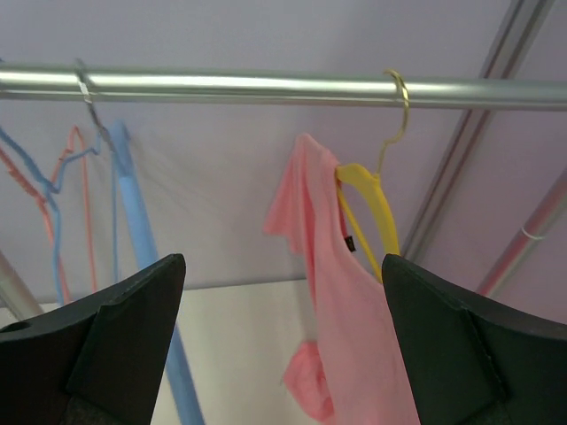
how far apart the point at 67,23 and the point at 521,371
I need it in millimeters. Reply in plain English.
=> The direct distance between the point at 67,23 and the point at 521,371 works out to 454 millimeters.
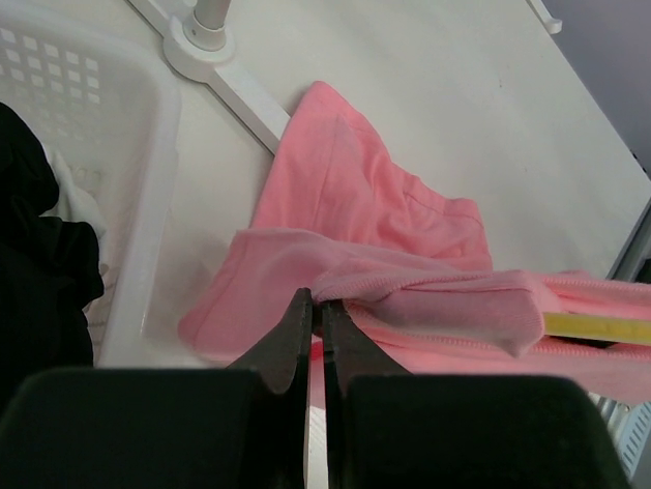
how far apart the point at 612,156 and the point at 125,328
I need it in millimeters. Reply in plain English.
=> The direct distance between the point at 612,156 and the point at 125,328 works out to 714 millimeters.
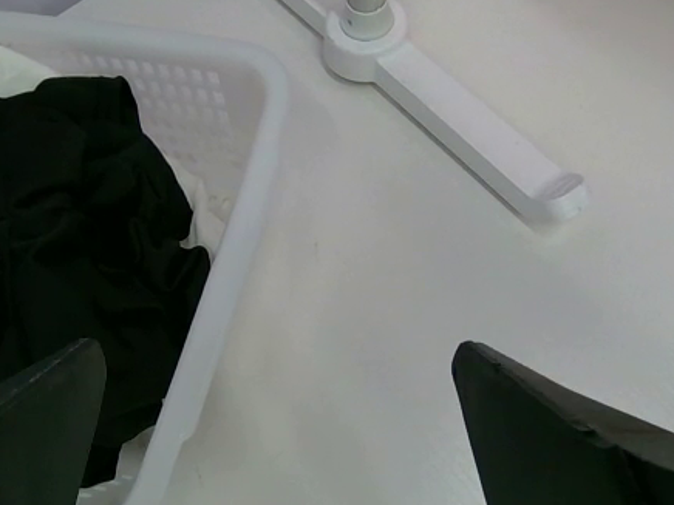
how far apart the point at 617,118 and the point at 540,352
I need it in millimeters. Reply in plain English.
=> The direct distance between the point at 617,118 and the point at 540,352 works out to 163 millimeters.
